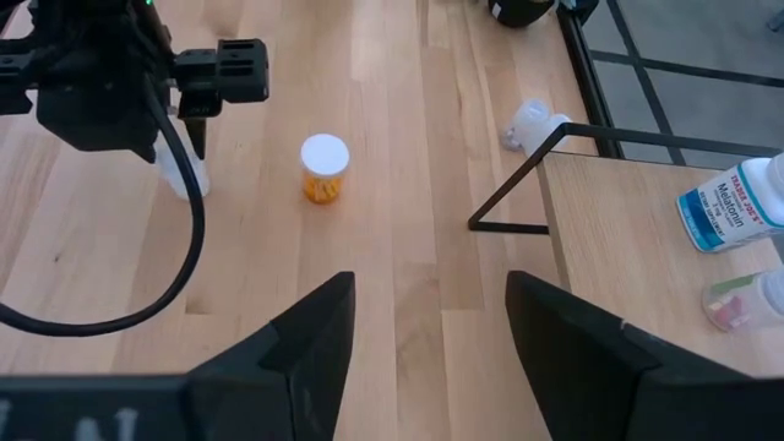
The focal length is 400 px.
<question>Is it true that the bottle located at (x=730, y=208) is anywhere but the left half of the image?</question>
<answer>yes</answer>
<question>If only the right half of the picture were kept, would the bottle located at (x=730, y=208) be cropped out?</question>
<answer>no</answer>
